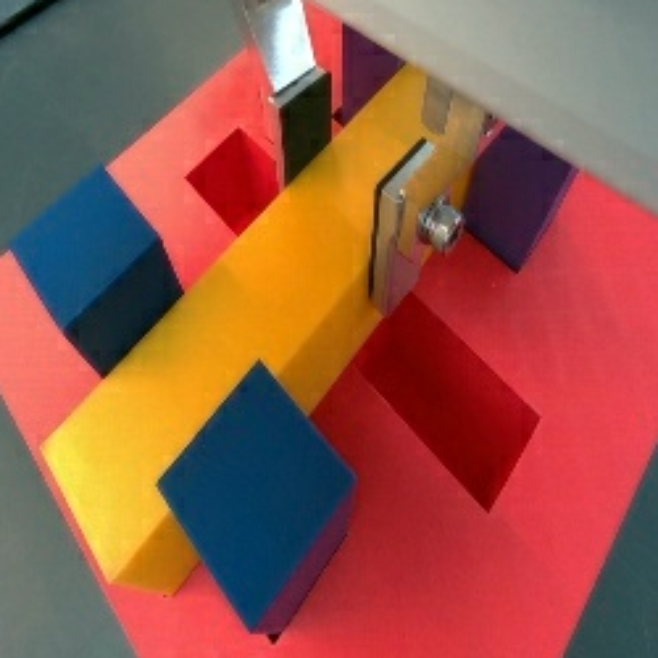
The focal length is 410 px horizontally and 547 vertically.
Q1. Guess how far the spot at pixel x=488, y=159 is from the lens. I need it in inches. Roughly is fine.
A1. 6

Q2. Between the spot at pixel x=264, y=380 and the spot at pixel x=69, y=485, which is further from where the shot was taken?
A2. spot at pixel x=69, y=485

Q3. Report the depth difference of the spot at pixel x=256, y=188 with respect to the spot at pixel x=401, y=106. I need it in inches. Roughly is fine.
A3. 2

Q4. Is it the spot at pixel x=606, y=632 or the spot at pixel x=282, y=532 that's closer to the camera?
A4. spot at pixel x=282, y=532

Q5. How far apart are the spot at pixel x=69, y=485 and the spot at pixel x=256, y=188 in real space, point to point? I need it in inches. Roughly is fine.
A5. 6

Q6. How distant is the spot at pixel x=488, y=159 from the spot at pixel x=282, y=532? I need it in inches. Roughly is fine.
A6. 5

